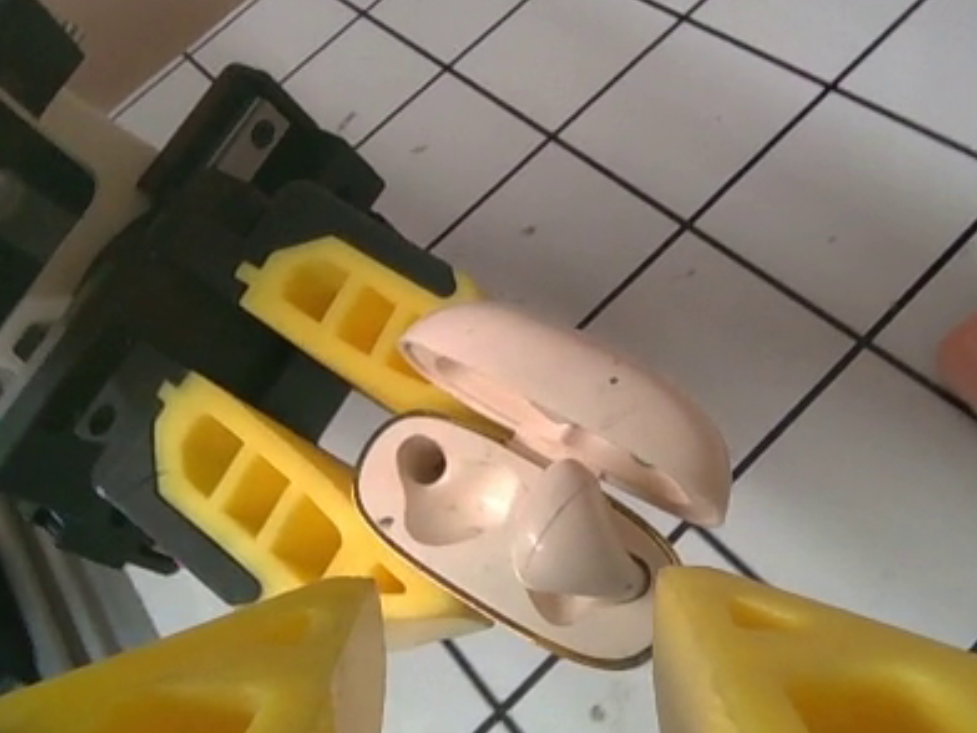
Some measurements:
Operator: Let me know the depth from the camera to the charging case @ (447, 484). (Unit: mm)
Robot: Maybe 151 mm.
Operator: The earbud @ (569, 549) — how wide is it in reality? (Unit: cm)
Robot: About 1.5 cm, judging by the image.
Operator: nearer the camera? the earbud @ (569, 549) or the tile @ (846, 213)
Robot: The closer one is the earbud.
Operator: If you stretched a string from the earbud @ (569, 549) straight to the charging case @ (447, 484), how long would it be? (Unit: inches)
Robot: Somewhere around 1.0 in.
